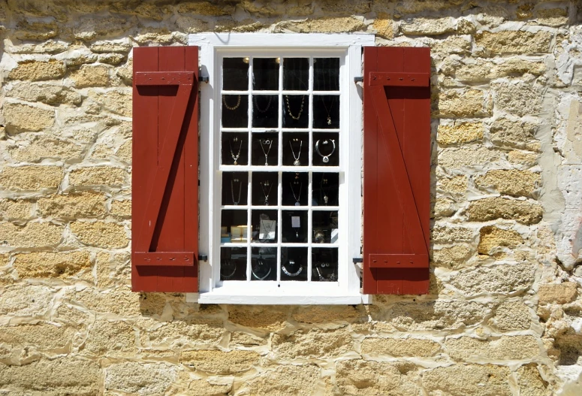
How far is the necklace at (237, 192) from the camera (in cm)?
326.6
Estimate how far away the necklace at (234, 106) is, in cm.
324.4
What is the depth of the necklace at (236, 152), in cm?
325.0
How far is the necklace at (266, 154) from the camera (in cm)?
326.0
